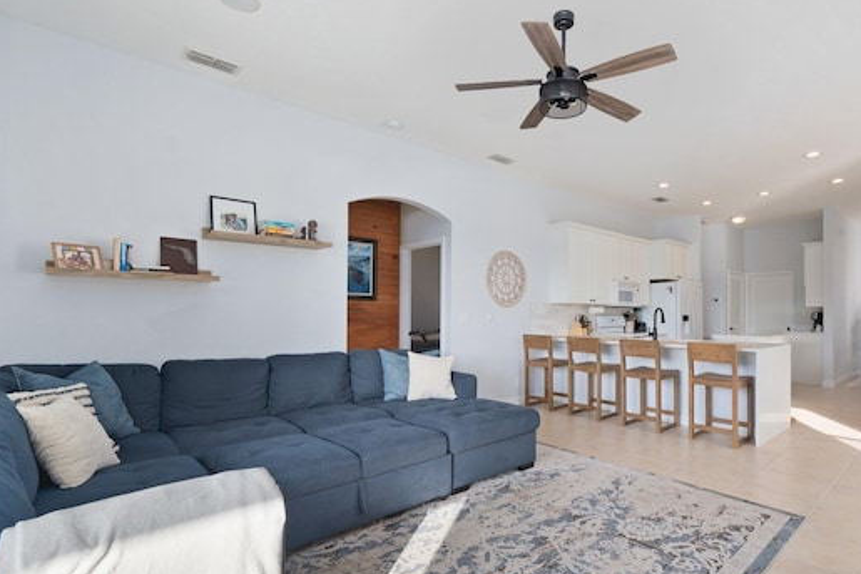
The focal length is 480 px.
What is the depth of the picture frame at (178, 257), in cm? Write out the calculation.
Endpoints: (159, 255), (197, 255)
True span ≈ 27.4 cm
Span in the image = 197 − 159 = 38 px
Distance from the camera = focal length × true span ÷ span in the image = 480 × 27.4 ÷ 38 = 346.1 cm
